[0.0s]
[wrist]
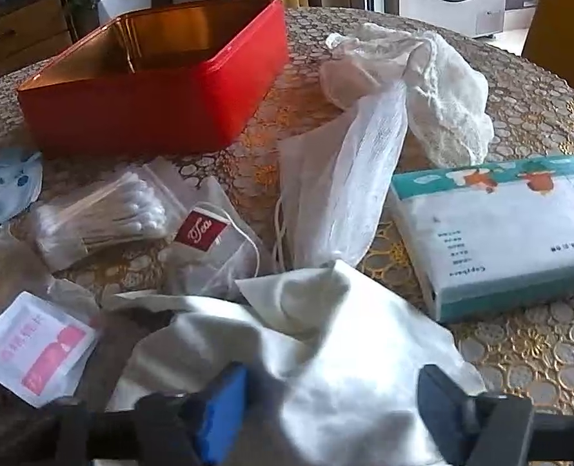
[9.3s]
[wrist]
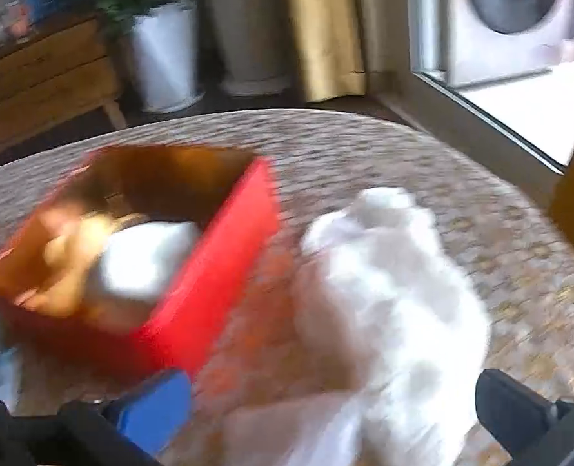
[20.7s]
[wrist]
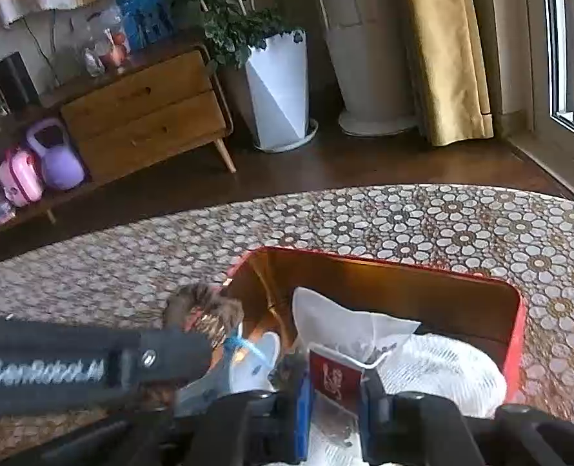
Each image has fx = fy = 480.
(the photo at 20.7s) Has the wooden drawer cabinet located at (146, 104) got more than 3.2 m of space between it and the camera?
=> no
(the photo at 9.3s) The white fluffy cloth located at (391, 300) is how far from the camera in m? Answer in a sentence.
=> The camera is 0.258 m from the white fluffy cloth located at (391, 300).
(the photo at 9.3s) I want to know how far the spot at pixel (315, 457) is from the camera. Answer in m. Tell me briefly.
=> Maybe 0.198 m.
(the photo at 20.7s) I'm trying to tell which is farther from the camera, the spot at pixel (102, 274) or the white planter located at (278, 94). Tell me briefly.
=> The white planter located at (278, 94), I'd say.
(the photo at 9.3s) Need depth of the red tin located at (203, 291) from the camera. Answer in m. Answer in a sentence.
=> The depth is 0.287 m.
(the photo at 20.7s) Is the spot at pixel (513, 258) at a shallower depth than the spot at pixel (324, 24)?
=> yes
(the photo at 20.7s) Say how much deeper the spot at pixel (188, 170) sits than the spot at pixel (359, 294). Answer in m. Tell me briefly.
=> 1.442 m behind.
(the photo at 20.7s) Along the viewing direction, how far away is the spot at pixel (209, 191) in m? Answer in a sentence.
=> It's about 1.584 m away.
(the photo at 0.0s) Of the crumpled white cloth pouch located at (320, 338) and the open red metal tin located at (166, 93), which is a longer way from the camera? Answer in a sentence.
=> The farther one is the open red metal tin.
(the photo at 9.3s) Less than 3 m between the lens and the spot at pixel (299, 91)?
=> yes
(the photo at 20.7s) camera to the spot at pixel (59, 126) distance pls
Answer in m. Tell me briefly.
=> Around 1.489 m.
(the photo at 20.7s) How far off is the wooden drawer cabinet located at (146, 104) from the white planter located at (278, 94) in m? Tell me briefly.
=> Somewhere around 0.433 m.
